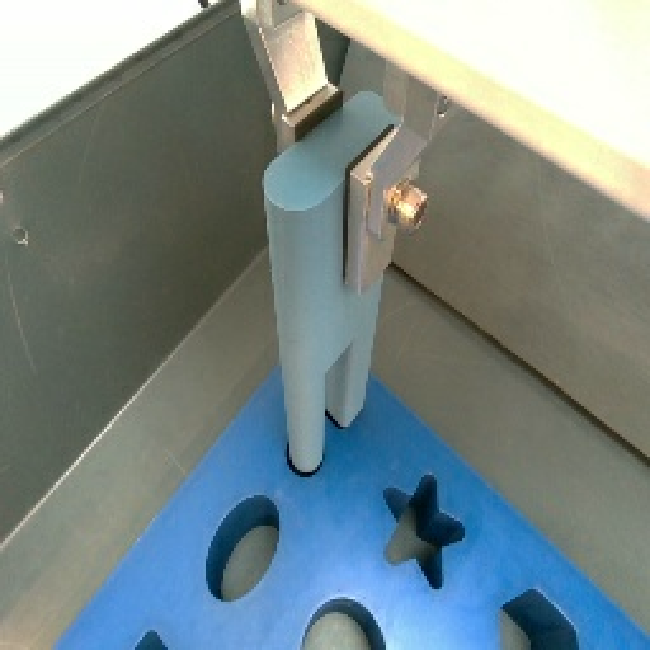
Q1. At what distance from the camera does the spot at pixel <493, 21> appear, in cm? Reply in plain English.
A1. Looking through the camera, the spot at pixel <493, 21> is about 6.7 cm away.

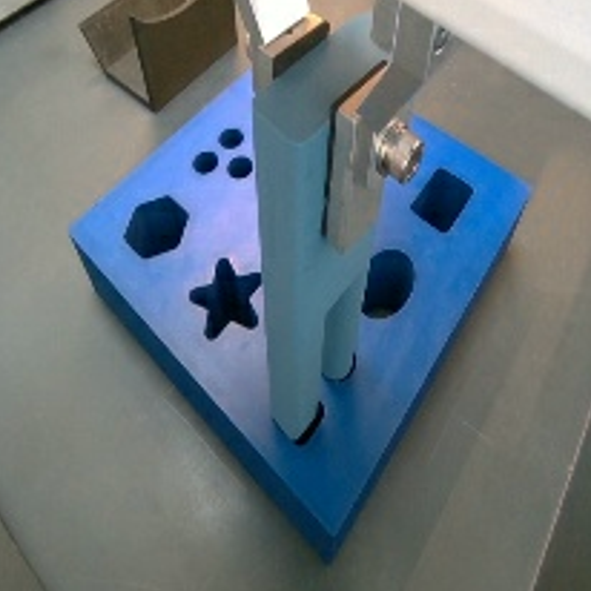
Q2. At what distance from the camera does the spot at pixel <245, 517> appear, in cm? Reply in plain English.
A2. Looking through the camera, the spot at pixel <245, 517> is about 26.5 cm away.

